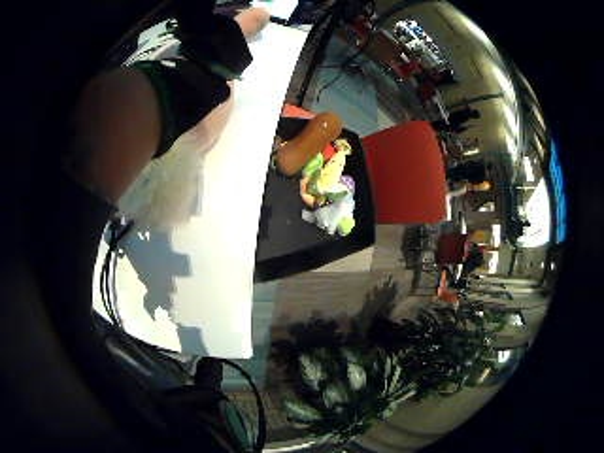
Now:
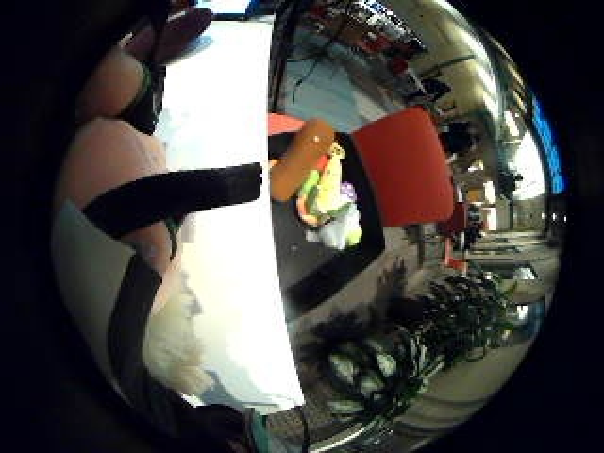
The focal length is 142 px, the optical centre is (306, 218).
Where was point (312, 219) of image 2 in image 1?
[310, 199]
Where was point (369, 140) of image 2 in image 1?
[376, 144]
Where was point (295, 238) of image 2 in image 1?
[292, 213]
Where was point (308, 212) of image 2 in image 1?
[308, 191]
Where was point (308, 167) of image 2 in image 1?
[314, 150]
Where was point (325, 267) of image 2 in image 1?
[313, 249]
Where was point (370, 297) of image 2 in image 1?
[355, 311]
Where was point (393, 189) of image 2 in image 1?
[391, 190]
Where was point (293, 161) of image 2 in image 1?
[301, 142]
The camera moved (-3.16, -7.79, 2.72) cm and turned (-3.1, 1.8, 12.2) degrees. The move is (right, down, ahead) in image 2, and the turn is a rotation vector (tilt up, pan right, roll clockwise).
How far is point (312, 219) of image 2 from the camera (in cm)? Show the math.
Same point in image 1: (310, 199)
Lens distortion: small
Corrected for the turn = (310, 199) rotated by (3.1, -1.8, -12.2) degrees = (301, 191)
Shift in y = 191 - 219 = -28 px
Pixels from centre = 191 - 218 = -27 px
Depth = (focal length * move down - pixels from centre * move ahead) / shift = (142 * (-7.79) - (-27) * 2.72) / (-28) = (-1106.18 - (-73.44)) / (-28) = -1032.74 / (-28) = 36.9 cm
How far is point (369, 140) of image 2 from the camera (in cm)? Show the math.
Same point in image 1: (376, 144)
Lens distortion: too large to triangulate
Depth by eye ≈ 41.7 cm
